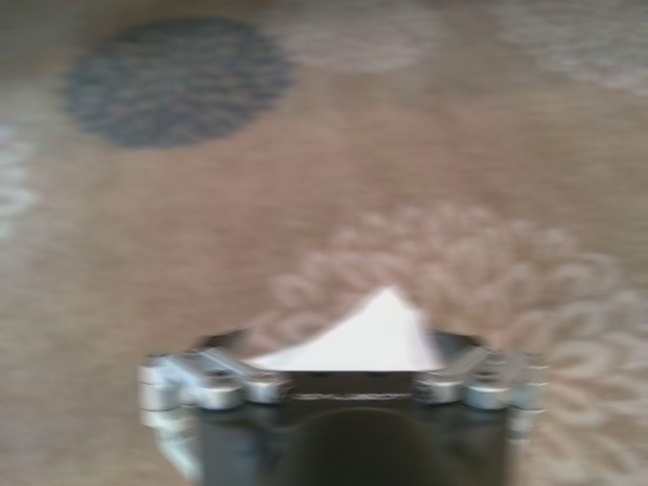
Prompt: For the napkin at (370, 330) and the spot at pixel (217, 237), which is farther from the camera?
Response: the spot at pixel (217, 237)

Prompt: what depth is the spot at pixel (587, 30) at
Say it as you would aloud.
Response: seven hundred twenty-nine millimetres

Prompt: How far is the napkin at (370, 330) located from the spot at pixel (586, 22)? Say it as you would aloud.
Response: seven hundred eighty-one millimetres

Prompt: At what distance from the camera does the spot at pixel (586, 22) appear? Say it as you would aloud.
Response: seven hundred forty-six millimetres

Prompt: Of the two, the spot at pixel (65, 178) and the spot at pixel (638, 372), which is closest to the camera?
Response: the spot at pixel (638, 372)

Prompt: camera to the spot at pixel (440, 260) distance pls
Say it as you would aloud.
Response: four hundred forty-seven millimetres

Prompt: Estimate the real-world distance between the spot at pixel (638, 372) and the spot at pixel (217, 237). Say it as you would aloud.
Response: four hundred fifty-four millimetres

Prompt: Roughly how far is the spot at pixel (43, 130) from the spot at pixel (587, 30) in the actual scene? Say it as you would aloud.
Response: nine hundred thirty-six millimetres

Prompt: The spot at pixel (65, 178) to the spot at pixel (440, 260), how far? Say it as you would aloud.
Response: four hundred seventy-seven millimetres

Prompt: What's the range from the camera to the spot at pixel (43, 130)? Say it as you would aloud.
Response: five hundred fifty-four millimetres

